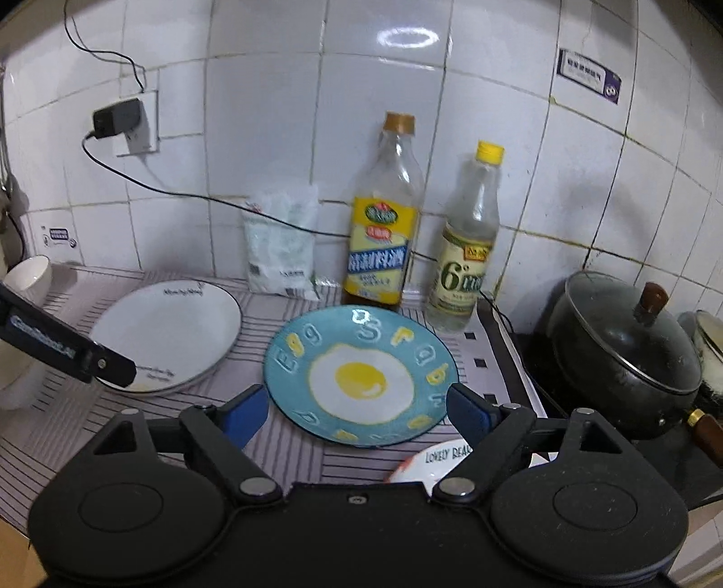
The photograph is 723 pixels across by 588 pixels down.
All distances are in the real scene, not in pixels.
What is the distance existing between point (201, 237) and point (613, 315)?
1.894 feet

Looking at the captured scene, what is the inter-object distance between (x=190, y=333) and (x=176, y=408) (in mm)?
98

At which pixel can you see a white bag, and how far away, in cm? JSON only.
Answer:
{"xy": [283, 242], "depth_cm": 41.1}

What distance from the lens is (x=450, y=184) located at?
1.351 ft

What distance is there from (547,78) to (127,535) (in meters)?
0.521

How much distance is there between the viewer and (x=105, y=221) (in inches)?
17.22

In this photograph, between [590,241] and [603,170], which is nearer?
[603,170]

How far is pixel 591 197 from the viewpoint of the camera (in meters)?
0.404

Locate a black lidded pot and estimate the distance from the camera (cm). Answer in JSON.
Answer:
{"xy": [624, 348], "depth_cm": 27.8}

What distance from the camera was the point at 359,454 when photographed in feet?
0.902

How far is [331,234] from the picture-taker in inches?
16.76

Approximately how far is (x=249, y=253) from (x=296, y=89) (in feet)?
0.724

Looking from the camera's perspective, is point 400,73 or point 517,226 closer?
point 400,73

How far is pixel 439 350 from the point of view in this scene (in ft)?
1.197

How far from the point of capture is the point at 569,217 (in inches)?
16.82

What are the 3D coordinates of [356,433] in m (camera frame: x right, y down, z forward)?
(0.000, 0.109, 0.283)

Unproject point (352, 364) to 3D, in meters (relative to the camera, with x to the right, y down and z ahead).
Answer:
(-0.004, 0.060, 0.362)

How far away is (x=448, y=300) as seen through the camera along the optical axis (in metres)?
0.411

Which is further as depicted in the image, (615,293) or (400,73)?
(615,293)
